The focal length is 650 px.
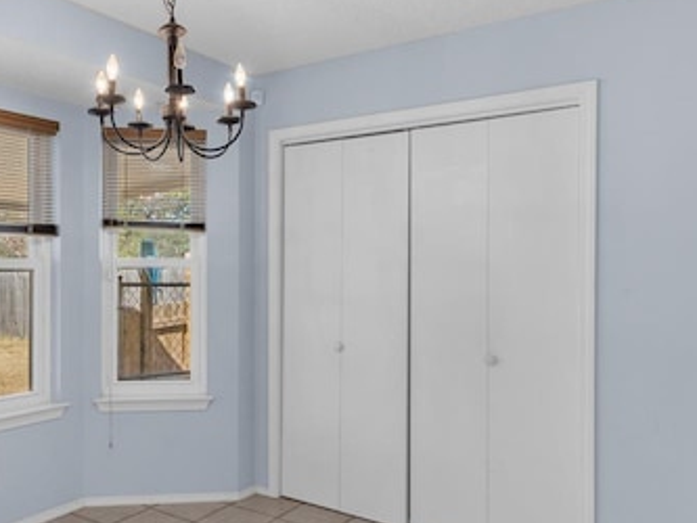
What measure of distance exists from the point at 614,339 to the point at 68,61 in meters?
2.67

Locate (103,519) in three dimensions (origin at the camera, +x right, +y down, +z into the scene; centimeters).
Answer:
(-131, 139, 326)

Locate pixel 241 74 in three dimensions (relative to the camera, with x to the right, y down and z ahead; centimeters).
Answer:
(-31, -54, 186)

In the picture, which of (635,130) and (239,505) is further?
(239,505)

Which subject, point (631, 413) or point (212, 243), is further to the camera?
point (212, 243)

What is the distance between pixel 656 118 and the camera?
9.78 feet

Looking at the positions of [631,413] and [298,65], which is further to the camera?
[298,65]

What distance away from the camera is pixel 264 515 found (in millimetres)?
3512

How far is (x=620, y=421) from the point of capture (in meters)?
3.00

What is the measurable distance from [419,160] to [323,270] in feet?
2.61

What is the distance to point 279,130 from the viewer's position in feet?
12.4

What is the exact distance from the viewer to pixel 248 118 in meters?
3.86

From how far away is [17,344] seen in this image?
3.16 metres

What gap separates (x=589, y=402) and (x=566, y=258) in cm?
64

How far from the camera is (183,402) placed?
11.7ft

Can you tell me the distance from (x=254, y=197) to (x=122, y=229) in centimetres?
81

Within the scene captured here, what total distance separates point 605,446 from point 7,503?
2.82 meters

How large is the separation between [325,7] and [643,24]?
1.31m

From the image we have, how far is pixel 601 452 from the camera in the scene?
303 centimetres

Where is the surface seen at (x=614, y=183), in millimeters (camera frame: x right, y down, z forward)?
(1091, -328, 3036)

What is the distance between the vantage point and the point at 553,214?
3176 millimetres
